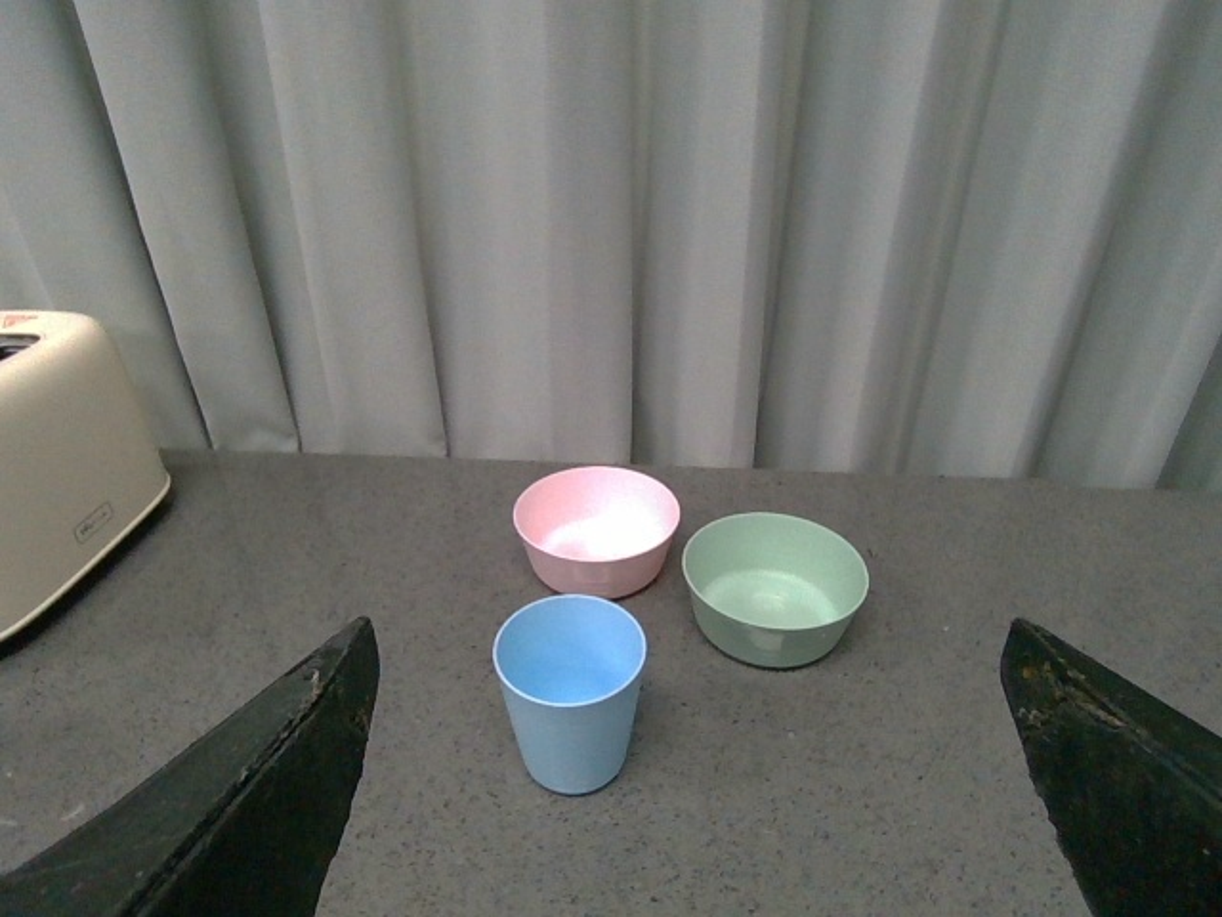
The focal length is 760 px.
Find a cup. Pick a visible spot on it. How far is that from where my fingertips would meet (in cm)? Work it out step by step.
Where the fingertips would meet: pixel (671, 638), depth ~ 10.0 cm
Cup: pixel (566, 650), depth ~ 42.8 cm
Ahead = object depth - fingertip depth = 42.8 - 10.0 = 32.8 cm
Right of the fingertips ~ -3.4 cm
Down from the fingertips ~ 8.0 cm
Total distance = sqrt(ahead**2 + right**2 + down**2) = sqrt(32.8**2 + (-3.4)**2 + 8.0**2) = 33.9 cm
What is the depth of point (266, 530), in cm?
61.4
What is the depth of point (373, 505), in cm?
64.4
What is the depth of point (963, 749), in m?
0.43
